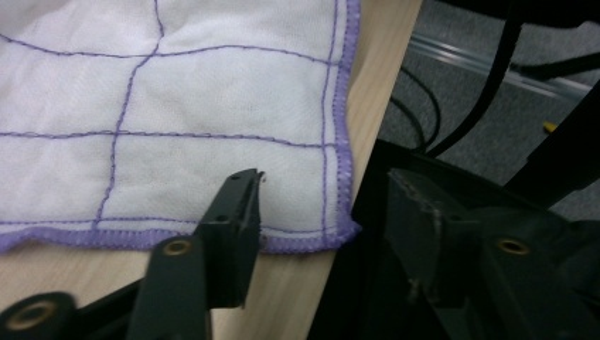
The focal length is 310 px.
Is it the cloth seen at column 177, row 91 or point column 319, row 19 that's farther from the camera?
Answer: point column 319, row 19
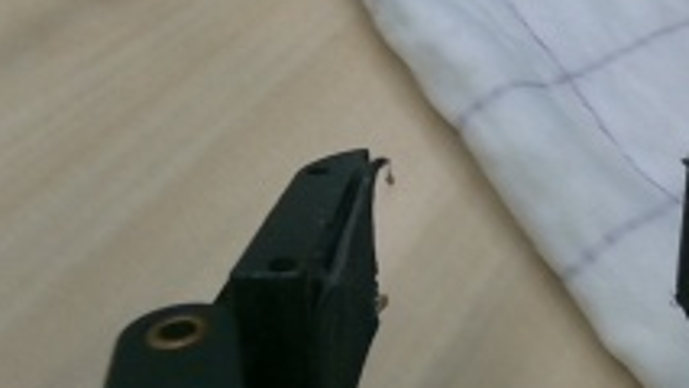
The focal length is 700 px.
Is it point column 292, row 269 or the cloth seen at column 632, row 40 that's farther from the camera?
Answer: the cloth seen at column 632, row 40
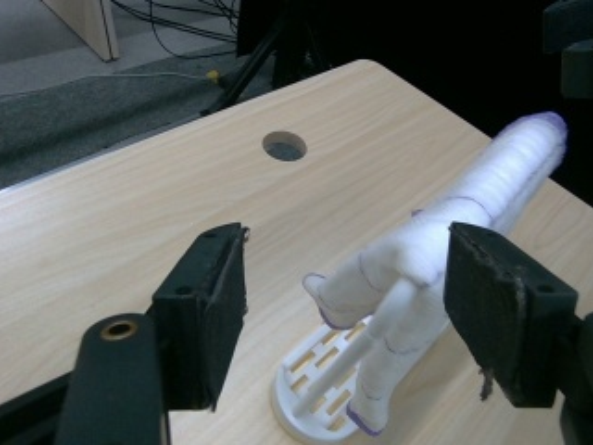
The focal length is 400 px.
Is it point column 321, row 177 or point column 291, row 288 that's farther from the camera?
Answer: point column 321, row 177
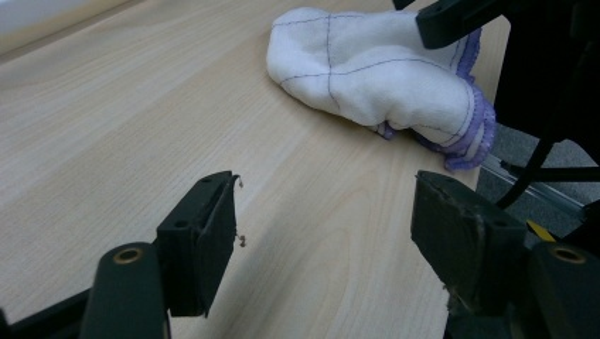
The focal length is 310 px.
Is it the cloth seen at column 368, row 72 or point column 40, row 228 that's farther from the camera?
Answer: the cloth seen at column 368, row 72
